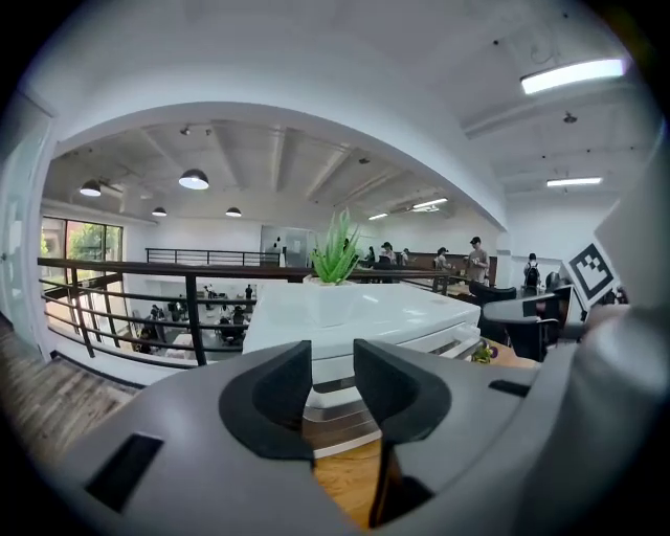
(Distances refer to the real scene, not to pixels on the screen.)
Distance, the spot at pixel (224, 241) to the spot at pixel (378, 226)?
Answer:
5.77 meters
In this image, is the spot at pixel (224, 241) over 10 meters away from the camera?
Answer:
no
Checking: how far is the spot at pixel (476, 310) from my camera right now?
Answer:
0.24 meters
